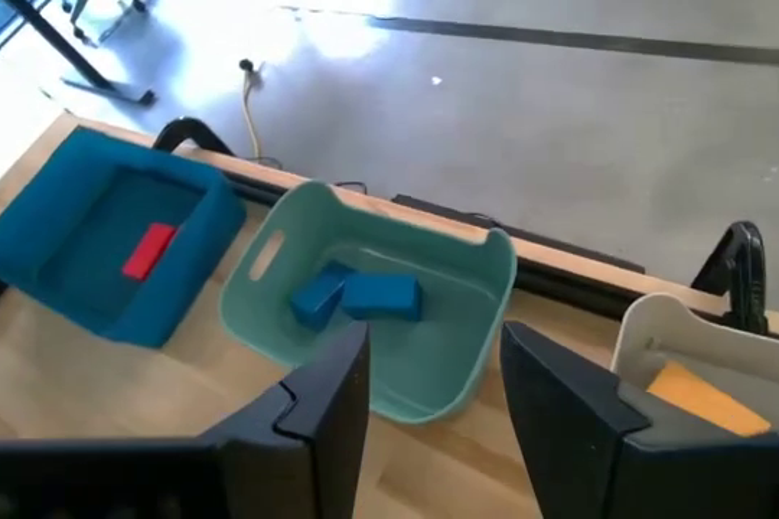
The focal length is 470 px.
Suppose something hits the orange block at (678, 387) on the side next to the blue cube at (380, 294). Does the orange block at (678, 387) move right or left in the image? right
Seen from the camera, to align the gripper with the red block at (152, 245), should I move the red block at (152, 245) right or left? right
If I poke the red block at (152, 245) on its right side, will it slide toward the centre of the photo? no
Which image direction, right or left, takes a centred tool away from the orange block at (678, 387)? left
